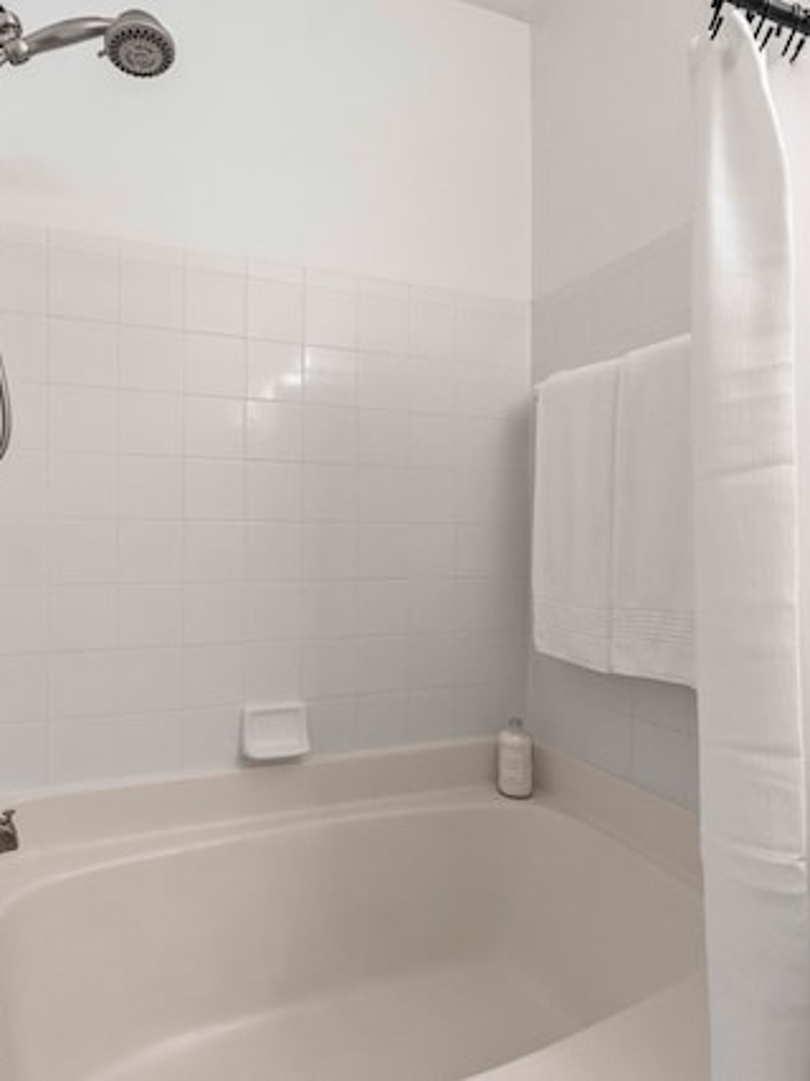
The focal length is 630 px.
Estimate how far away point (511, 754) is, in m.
1.54
